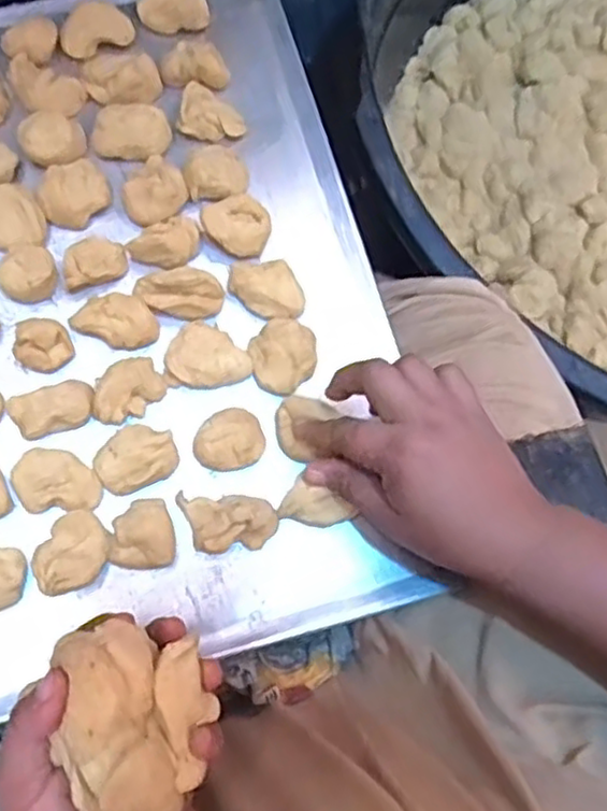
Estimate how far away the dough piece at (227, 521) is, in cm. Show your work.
Opposite edges: (185, 518), (279, 518)
Real span ≈ 5.4 cm
Apparent span = 279 - 185 = 94 px
Focal length ≈ 730 px
Depth = focal length × real span / apparent span = 730 × 5.4 / 94 = 41.9 cm
